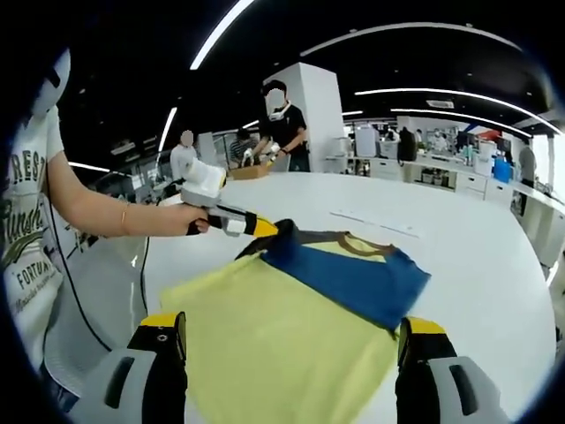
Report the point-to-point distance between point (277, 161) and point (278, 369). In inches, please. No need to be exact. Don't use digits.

Sixty-five inches

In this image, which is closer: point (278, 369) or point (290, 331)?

Point (278, 369)

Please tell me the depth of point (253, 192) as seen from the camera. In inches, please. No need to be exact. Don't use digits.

Forty inches

